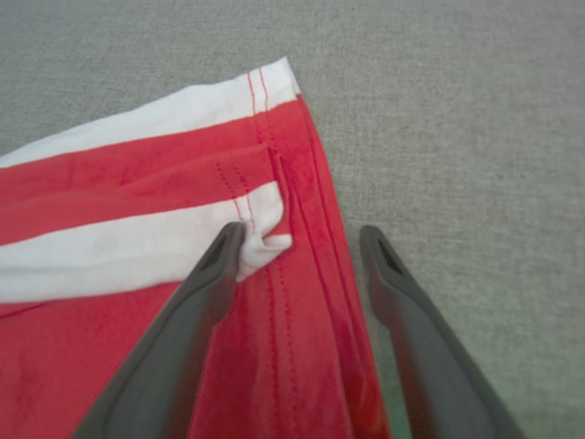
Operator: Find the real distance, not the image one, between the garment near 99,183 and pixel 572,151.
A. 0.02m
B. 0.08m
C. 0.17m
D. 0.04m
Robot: C.
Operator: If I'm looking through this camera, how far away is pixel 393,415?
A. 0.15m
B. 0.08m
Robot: B.
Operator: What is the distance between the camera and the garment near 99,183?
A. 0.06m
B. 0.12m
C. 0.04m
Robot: B.
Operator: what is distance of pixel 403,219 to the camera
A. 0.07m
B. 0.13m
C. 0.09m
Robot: C.
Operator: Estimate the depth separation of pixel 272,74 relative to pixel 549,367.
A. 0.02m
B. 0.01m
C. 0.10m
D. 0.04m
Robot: D.
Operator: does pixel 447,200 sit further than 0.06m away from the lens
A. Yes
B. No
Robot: A.
